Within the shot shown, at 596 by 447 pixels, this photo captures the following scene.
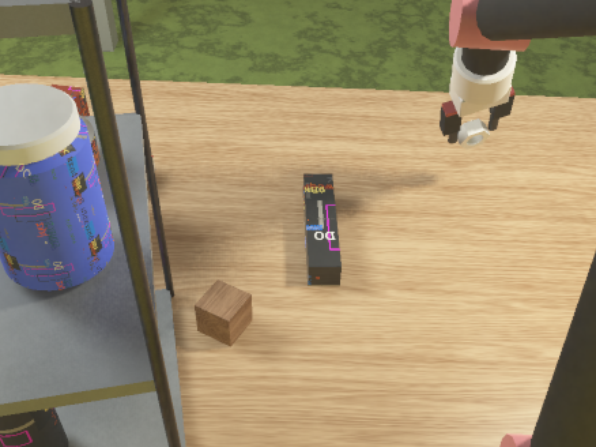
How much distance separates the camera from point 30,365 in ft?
1.491

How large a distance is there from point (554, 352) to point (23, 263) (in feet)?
2.006

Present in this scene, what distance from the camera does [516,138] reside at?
1136mm

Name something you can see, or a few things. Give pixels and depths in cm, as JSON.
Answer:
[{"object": "jar", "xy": [36, 184], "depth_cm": 43.5}, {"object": "nut", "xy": [472, 134], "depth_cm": 92.0}, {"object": "block", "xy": [223, 312], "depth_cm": 77.8}]

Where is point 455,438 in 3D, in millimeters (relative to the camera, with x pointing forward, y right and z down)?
(715, 171, 232)

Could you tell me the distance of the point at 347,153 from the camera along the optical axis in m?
1.092

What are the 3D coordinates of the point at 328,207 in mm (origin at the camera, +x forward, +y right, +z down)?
(935, 43, -21)

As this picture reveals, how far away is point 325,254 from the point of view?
867mm

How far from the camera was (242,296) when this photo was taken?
0.797 m

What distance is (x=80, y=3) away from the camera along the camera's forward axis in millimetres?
276

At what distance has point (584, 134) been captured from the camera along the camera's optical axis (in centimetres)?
115.1

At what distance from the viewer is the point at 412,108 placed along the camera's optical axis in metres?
1.195

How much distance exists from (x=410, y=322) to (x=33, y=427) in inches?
17.47
